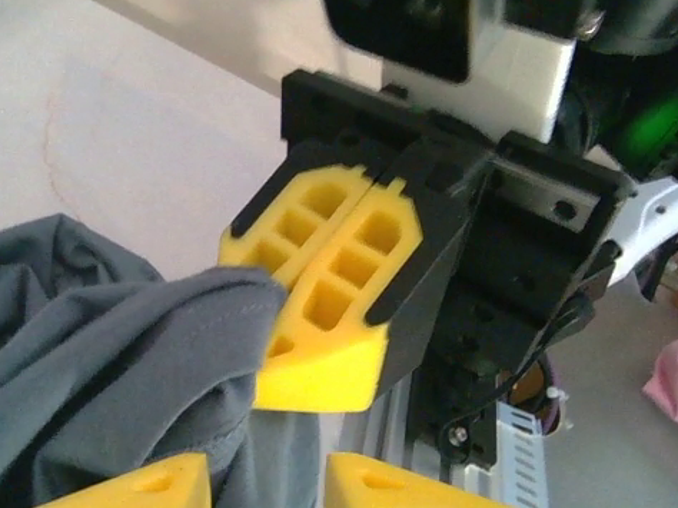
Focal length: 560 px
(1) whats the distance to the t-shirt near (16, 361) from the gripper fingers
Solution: 7.0 centimetres
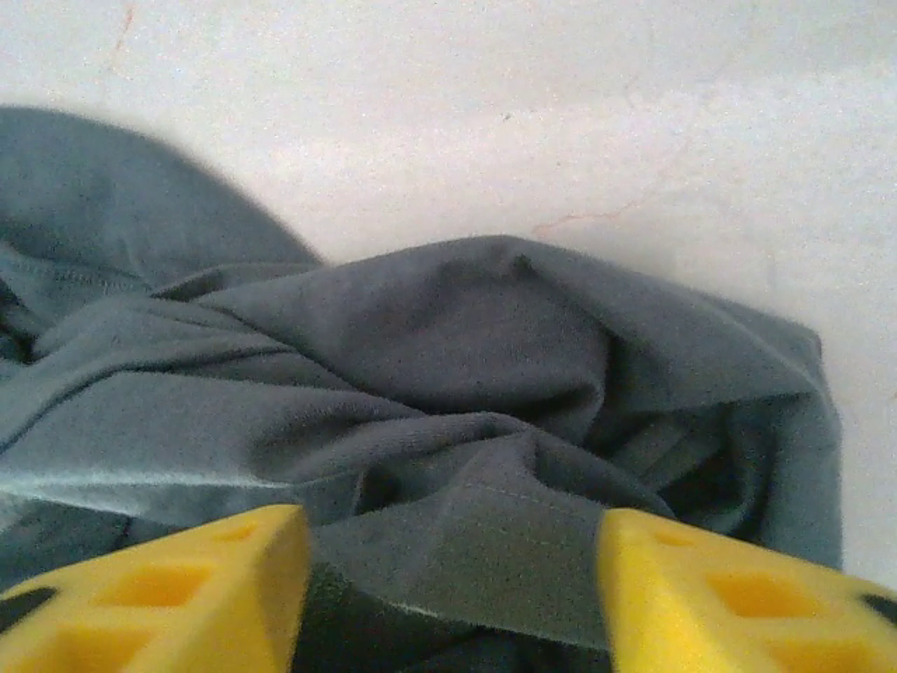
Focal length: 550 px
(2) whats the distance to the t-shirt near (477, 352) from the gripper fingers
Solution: 5.9 centimetres
